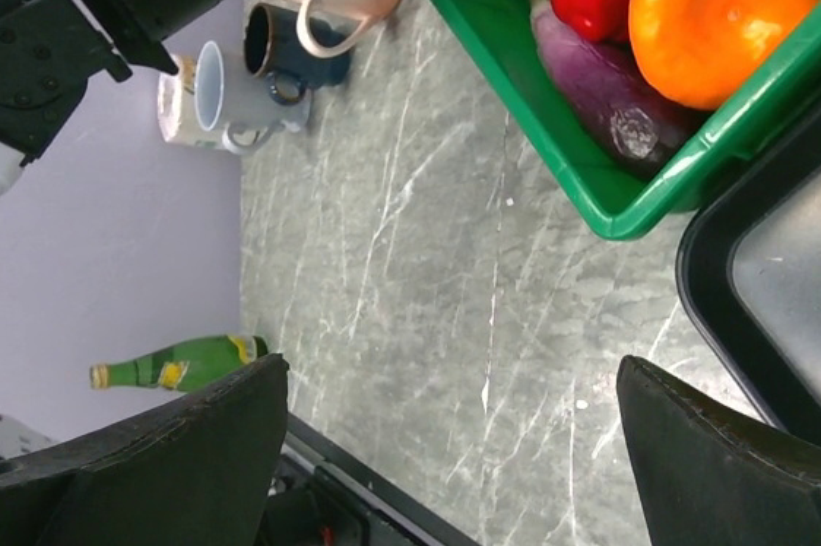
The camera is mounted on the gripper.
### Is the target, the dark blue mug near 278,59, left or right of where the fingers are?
Left.

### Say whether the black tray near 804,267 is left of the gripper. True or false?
False.

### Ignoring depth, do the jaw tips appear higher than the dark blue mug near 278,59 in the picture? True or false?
False.

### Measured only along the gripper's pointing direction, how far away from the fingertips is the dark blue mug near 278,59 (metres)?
0.40 m.

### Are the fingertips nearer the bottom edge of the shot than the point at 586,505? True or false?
False.

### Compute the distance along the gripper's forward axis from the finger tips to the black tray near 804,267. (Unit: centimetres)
9 cm.

